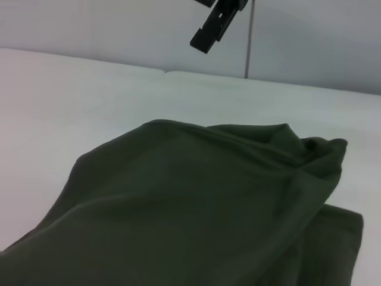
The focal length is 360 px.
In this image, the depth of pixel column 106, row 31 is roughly 82.5 cm.
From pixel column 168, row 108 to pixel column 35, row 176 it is 24.8 cm.
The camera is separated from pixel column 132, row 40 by 81.0 cm.
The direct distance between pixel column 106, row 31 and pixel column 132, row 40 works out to 6.7 cm.
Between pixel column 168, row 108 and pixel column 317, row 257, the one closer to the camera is pixel column 317, row 257.
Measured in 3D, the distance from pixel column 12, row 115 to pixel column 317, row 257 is 45.9 cm.
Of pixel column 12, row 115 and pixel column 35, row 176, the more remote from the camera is pixel column 12, row 115.
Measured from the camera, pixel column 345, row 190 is 36.9 cm away.
